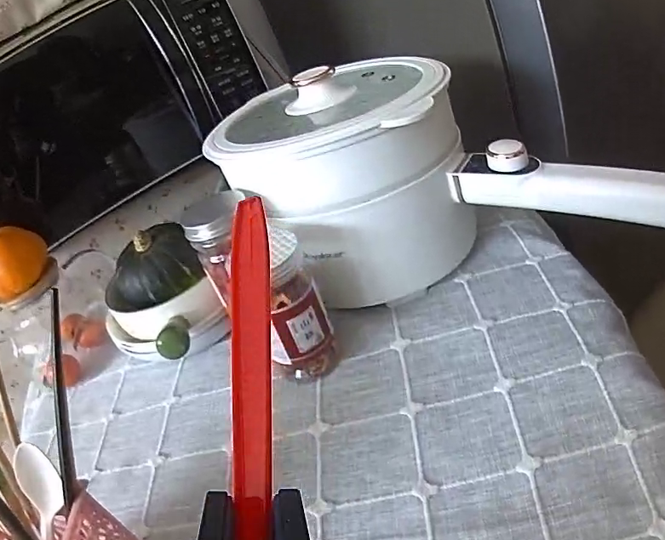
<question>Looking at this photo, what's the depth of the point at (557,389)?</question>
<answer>About 0.346 metres.</answer>
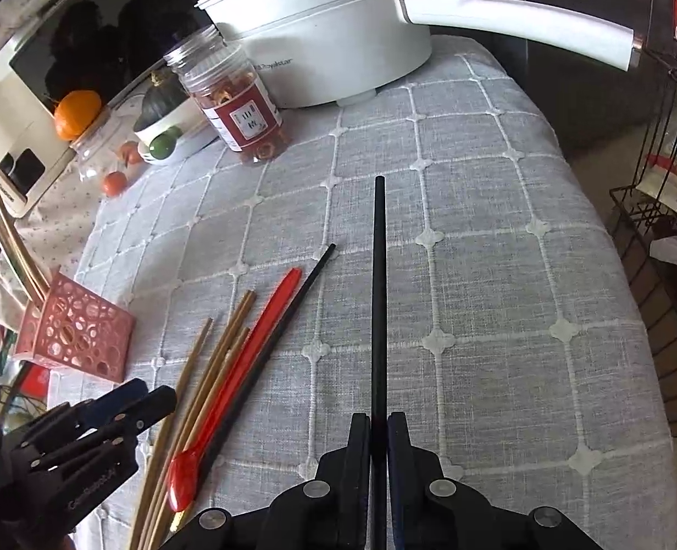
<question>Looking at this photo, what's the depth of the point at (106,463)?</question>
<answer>About 0.107 metres.</answer>
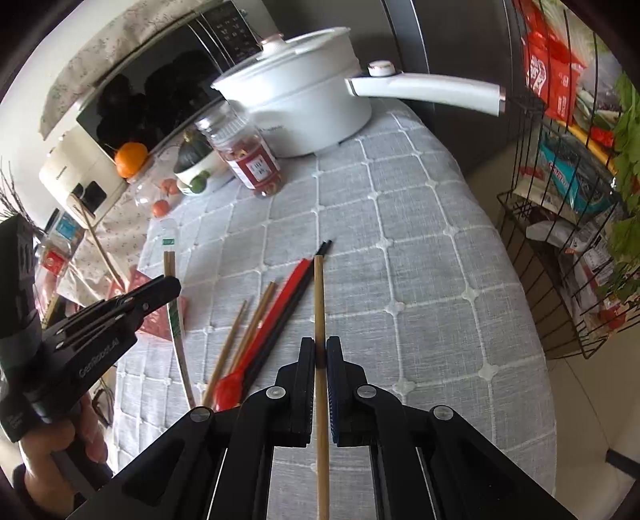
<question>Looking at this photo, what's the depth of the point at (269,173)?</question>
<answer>About 0.316 metres.</answer>
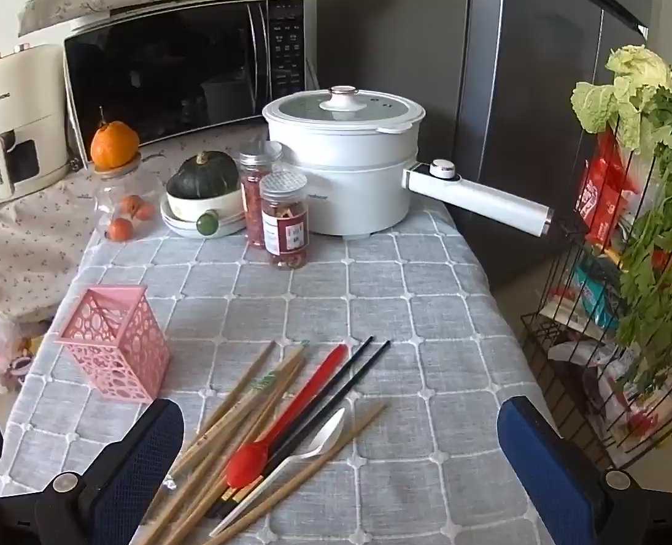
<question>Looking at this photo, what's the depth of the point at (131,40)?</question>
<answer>About 0.477 metres.</answer>
